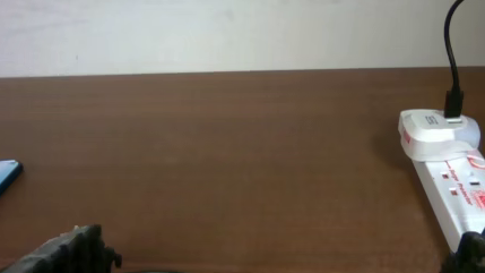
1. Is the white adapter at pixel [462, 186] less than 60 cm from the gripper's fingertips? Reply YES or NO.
YES
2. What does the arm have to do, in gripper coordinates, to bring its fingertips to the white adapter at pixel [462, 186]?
right 16.0 cm, down 12.5 cm, forward 20.0 cm
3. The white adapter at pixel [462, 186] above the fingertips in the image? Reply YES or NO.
YES
